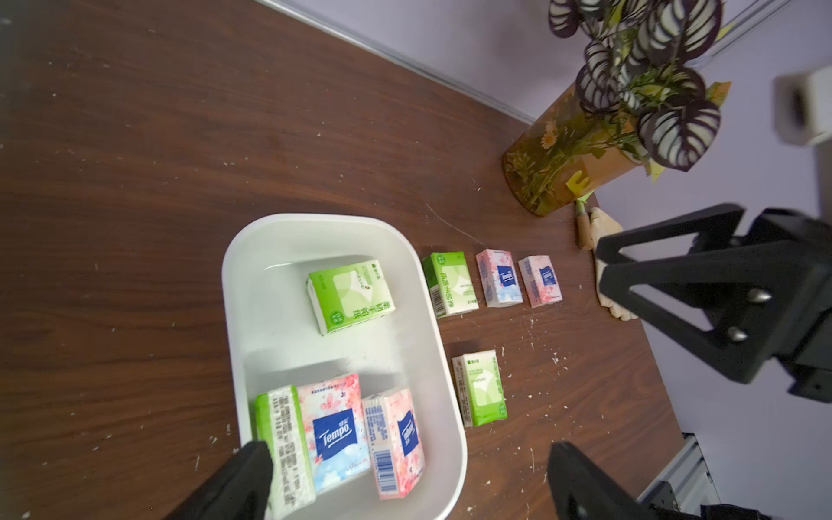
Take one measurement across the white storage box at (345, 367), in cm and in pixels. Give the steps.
Real span ≈ 16.5 cm
Opposite edges: (233, 381), (445, 356)
Span in the image = √((445 - 233)² + (381 - 356)²) = 213 px
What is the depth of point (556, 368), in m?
0.456
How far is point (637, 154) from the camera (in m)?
0.398
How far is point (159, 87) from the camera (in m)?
0.272
